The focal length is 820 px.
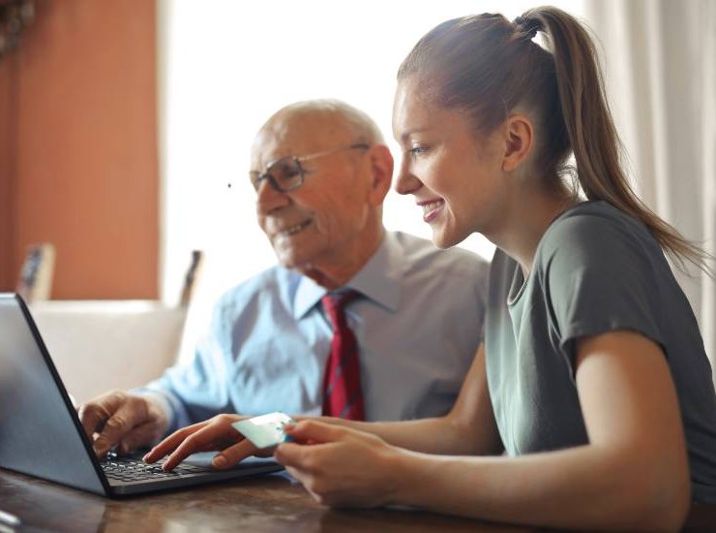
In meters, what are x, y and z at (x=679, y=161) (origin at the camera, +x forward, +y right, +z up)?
(1.96, 0.77, 0.25)

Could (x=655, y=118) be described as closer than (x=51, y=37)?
Yes

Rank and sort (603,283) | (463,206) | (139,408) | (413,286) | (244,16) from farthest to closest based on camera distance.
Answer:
(244,16), (413,286), (139,408), (463,206), (603,283)

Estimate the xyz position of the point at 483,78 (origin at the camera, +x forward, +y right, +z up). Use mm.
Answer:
(1102, 168, 252)

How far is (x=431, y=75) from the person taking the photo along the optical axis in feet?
3.69

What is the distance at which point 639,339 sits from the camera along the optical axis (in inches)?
33.9

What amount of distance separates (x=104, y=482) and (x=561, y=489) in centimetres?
58

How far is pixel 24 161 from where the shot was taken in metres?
3.88

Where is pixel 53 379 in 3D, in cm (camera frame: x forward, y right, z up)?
(102, -38, -14)

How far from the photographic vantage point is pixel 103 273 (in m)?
3.57

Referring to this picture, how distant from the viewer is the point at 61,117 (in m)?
3.74

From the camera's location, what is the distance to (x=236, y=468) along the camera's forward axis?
118 cm

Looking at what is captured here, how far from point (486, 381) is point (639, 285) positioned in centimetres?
49

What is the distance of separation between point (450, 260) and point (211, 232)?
4.89 feet

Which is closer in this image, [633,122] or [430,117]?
[430,117]

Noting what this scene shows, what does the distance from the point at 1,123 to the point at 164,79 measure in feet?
3.57

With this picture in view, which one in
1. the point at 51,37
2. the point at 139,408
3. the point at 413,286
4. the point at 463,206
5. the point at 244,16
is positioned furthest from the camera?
the point at 51,37

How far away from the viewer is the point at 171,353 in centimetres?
219

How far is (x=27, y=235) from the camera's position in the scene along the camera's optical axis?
3.87 meters

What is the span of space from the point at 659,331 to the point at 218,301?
4.09 ft

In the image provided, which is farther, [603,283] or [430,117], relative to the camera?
[430,117]

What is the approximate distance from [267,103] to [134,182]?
0.85 metres

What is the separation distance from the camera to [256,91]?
117 inches
